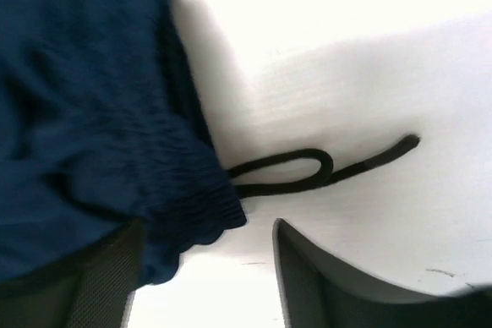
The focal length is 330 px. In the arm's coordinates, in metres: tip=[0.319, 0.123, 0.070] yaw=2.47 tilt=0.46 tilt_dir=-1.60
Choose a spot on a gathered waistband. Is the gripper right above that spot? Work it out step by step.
Gathered waistband: at (196, 190)
Where the gripper would land: (232, 181)
Gap right in the image ≈ -0.020 m
Gap up in the image ≈ -0.008 m
Image right, in the arm's axes = (cos(yaw), sin(yaw)) = (cos(2.47), sin(2.47)) = (-0.783, 0.622)
Image up, in the arm's axes = (-sin(yaw), cos(yaw)) = (-0.622, -0.783)
Move = gap right · image right + gap up · image up = -0.020 · (-0.783, 0.622) + (-0.008) · (-0.622, -0.783) = (0.021, -0.006) m
Goal = tip + move = (0.319, 0.123) + (0.021, -0.006) = (0.340, 0.117) m
Length of the move = √(0.021² + (-0.006)²) = 0.022 m
Lined up (within 0.02 m)? 0.022 ≥ 0.02, so no
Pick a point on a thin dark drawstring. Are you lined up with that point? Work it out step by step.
Thin dark drawstring: at (314, 169)
Where the gripper would land: (232, 181)
Gap right in the image ≈ 0.043 m
Gap up in the image ≈ 0.006 m
Image right, in the arm's axes = (cos(yaw), sin(yaw)) = (cos(2.47), sin(2.47)) = (-0.783, 0.622)
Image up, in the arm's axes = (-sin(yaw), cos(yaw)) = (-0.622, -0.783)
Move = gap right · image right + gap up · image up = 0.043 · (-0.783, 0.622) + 0.006 · (-0.622, -0.783) = (-0.037, 0.022) m
Goal = tip + move = (0.319, 0.123) + (-0.037, 0.022) = (0.282, 0.145) m
Length of the move = √((-0.037)² + 0.022²) = 0.043 m
Lined up (within 0.02 m)? 0.043 ≥ 0.02, so no
